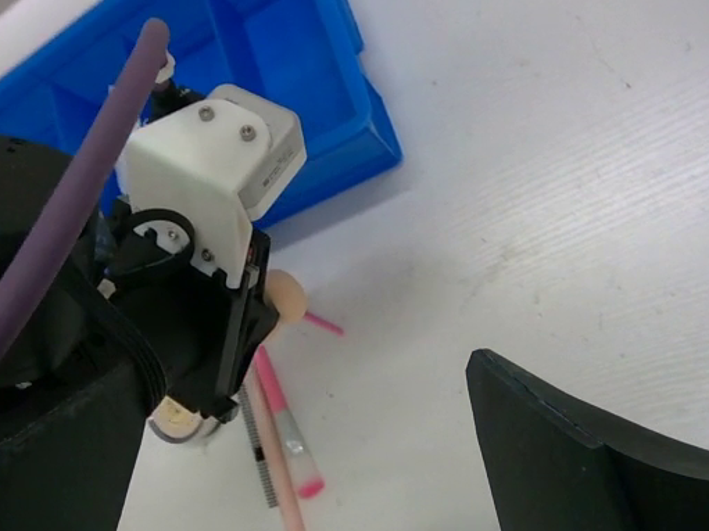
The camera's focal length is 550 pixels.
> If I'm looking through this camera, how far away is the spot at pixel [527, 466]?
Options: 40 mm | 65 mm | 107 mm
107 mm
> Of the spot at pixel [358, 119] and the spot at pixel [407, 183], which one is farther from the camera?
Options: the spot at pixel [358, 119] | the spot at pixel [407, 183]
the spot at pixel [407, 183]
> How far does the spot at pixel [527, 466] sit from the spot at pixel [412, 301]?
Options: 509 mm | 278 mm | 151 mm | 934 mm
278 mm
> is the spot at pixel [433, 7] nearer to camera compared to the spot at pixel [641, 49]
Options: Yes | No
No
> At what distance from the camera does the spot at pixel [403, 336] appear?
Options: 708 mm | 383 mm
383 mm
